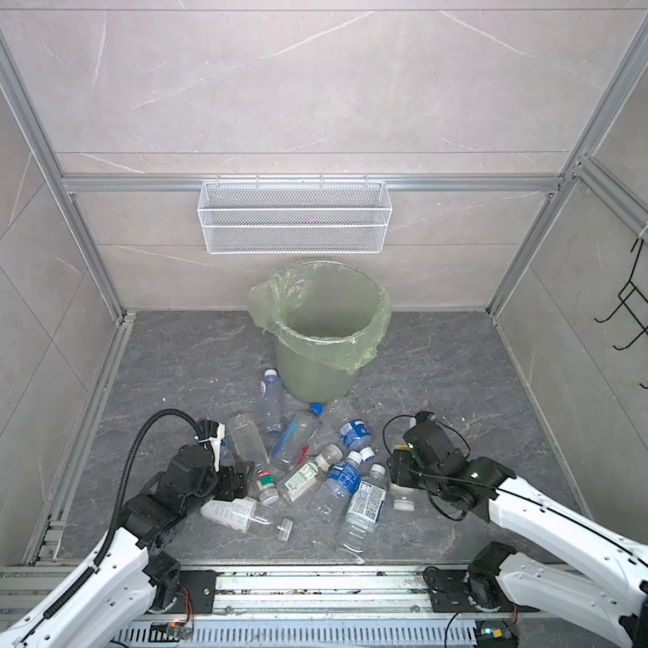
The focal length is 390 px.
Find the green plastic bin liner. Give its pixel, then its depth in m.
(324, 308), 0.981 m
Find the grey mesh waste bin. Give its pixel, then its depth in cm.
(312, 379), 97.1 cm
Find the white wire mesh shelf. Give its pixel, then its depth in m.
(252, 222), 0.952 m
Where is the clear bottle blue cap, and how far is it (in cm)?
(298, 429), 95.7 cm
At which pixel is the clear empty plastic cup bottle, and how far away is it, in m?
(248, 434), 0.961 m
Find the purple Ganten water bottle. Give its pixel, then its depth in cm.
(272, 392), 102.8 cm
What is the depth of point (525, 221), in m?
1.03
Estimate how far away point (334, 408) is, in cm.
95.6
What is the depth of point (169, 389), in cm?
104.9
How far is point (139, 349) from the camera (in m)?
1.14
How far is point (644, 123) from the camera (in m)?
0.74
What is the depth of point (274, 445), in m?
0.95
